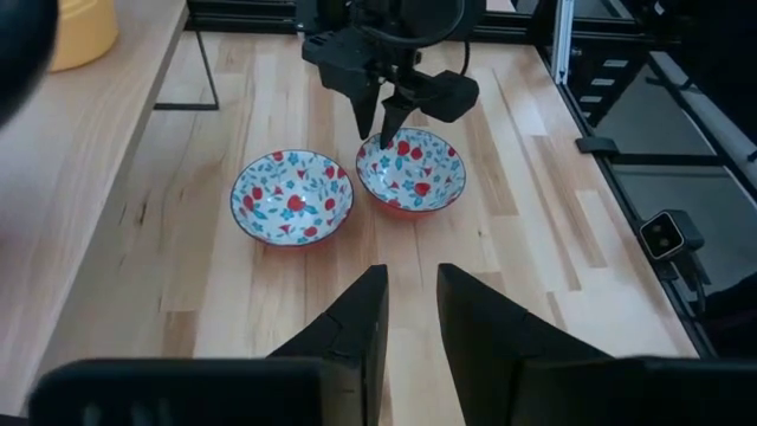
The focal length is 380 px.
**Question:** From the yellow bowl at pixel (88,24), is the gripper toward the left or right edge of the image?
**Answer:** right

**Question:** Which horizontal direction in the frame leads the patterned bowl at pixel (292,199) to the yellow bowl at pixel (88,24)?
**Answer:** left

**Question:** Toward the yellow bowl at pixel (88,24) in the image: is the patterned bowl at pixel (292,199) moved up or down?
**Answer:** up

